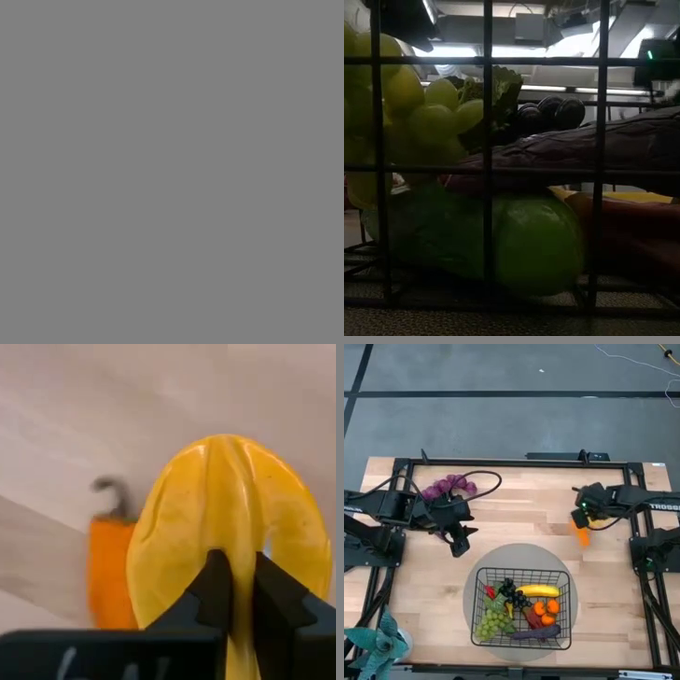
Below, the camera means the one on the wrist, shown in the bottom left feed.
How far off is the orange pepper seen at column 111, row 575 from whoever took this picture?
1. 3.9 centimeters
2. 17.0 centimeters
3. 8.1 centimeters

2. 17.0 centimeters

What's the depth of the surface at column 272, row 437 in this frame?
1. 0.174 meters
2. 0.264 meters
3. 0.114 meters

1. 0.174 meters

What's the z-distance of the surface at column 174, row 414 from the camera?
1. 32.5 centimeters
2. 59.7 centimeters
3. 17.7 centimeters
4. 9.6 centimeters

3. 17.7 centimeters

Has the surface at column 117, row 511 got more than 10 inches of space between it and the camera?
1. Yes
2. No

2. No

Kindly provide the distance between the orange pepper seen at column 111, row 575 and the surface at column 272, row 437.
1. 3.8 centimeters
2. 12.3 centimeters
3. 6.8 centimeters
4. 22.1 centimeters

2. 12.3 centimeters

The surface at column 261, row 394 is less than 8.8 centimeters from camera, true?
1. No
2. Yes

1. No

